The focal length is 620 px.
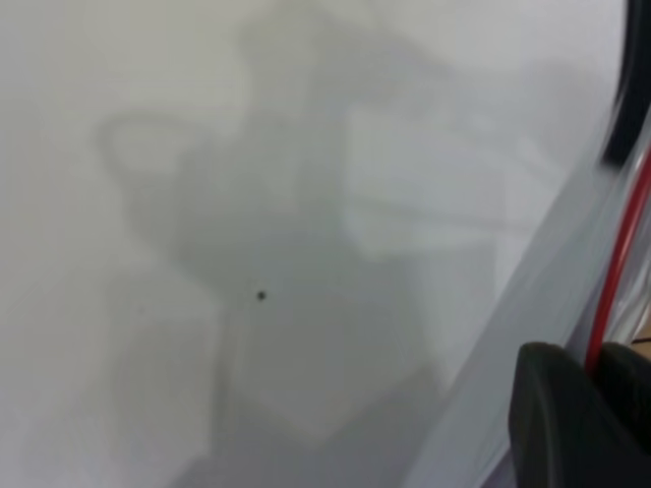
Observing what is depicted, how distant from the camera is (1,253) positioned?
26.8 cm

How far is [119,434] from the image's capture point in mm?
262

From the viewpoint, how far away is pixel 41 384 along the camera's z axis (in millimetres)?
258

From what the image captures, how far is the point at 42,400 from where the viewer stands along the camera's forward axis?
25.6cm

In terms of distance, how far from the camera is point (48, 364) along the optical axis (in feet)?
0.857

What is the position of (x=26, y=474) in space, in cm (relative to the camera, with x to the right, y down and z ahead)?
(-11.8, 8.7, 24.4)

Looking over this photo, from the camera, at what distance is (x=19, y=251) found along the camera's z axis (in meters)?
0.270

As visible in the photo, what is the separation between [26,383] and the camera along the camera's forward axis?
0.256 metres

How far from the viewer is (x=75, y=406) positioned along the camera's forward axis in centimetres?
26.0

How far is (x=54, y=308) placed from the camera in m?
0.270

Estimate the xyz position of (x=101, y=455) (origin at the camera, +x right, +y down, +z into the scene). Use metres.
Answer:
(-0.094, 0.084, 0.257)
